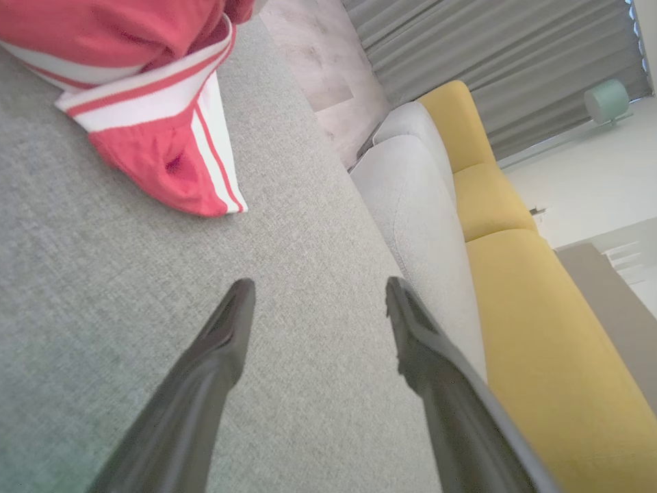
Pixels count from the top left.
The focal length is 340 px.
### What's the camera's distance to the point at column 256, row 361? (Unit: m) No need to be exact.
0.15 m from the camera.

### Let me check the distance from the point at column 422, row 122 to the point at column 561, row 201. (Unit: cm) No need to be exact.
About 107 cm.

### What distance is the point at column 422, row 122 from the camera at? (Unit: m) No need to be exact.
Somewhere near 1.96 m.

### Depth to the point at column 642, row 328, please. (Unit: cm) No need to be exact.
The point at column 642, row 328 sits about 115 cm away.

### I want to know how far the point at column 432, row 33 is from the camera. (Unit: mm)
Its depth is about 3134 mm.

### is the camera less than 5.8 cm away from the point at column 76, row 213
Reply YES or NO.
NO

